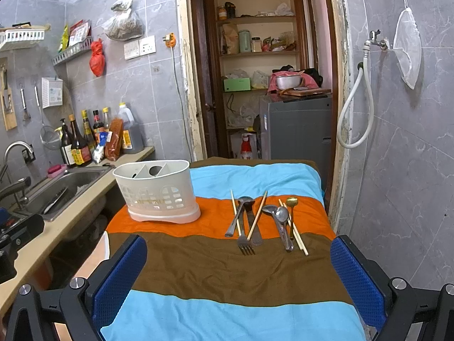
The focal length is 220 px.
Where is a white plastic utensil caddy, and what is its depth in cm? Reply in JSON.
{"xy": [157, 192], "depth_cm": 43.3}
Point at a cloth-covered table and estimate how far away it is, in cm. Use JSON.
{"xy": [232, 277], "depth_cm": 32.5}
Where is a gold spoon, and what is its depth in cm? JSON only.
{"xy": [291, 202], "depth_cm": 50.7}
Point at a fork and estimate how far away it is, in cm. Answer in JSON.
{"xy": [244, 243], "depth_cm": 39.9}
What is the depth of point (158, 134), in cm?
102.3
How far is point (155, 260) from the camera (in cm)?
36.9
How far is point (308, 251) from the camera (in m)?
0.356
